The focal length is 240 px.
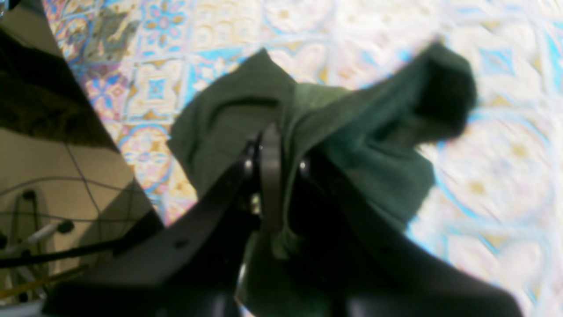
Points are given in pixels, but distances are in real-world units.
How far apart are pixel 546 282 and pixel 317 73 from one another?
25.0 centimetres

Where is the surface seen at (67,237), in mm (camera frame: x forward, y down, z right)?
(1188, 389, -1068)

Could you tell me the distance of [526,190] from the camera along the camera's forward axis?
0.608 feet

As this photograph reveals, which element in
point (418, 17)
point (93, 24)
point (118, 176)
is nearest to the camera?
point (418, 17)

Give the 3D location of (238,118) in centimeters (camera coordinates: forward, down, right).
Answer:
(23.7, -4.0, -4.3)

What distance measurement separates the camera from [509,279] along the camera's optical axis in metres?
0.181

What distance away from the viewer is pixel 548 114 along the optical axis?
0.616 ft

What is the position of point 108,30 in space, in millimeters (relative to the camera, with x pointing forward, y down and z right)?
(340, -183, -247)

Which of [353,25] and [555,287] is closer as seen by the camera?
[555,287]

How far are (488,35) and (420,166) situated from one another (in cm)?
13.7

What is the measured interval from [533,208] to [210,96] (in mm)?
308

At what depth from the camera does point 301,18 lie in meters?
0.259

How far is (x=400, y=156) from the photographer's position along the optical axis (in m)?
0.183

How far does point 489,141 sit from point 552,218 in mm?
71

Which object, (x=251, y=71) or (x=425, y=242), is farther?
(x=251, y=71)

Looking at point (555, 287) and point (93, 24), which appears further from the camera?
point (93, 24)

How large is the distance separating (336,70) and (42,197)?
5.618 ft

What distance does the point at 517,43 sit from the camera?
0.200 m

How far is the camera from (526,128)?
19.1 cm

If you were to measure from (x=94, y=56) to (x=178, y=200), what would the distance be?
255mm

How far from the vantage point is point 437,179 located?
0.199 meters

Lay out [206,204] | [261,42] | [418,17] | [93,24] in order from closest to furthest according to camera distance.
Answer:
[206,204] → [418,17] → [261,42] → [93,24]

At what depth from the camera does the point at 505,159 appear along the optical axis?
19.2 centimetres
